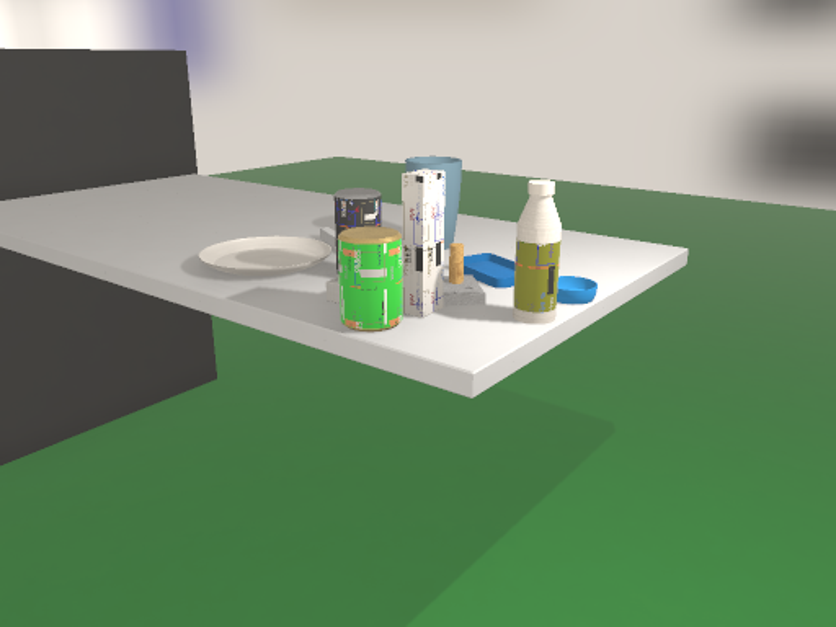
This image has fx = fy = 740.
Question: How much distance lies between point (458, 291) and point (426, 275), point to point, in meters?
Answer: 0.081

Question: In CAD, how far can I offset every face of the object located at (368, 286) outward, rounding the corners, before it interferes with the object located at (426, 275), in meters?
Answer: 0.012

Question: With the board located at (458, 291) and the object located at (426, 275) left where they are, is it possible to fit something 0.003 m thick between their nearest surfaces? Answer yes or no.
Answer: Yes.

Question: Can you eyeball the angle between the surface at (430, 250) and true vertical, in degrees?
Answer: 0

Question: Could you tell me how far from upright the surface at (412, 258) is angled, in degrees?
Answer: 0

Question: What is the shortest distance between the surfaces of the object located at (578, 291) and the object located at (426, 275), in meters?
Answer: 0.144

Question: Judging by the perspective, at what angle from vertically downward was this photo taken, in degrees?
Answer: 71

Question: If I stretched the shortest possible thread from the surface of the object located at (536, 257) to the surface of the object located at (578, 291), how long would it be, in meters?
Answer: 0.039

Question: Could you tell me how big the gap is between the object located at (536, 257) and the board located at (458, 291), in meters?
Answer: 0.048

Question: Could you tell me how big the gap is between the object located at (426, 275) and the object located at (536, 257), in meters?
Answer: 0.089

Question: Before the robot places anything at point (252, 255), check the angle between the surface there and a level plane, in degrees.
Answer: 2

